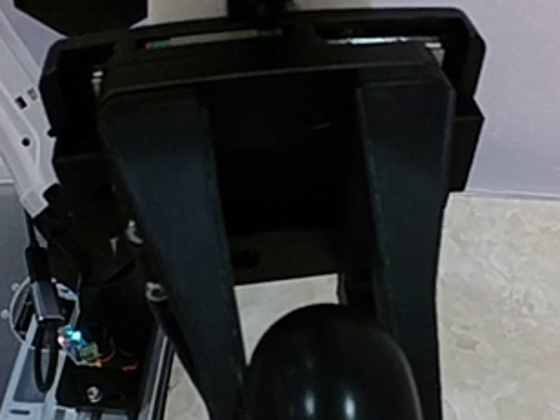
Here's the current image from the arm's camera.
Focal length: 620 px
Estimate how far the surface at <128, 91> lies from the surface at <315, 382> in the physical scene. Roughly is fine.
=> About 0.07 m.
The surface at <328, 340> or the surface at <82, 22>, which one's closer?
=> the surface at <328, 340>
What's the camera's distance to the surface at <350, 39>? Roughly is fine.
=> 0.14 m, roughly.
Of the two, the surface at <128, 91> and the surface at <315, 382>, which one is farther back?
=> Farther: the surface at <128, 91>
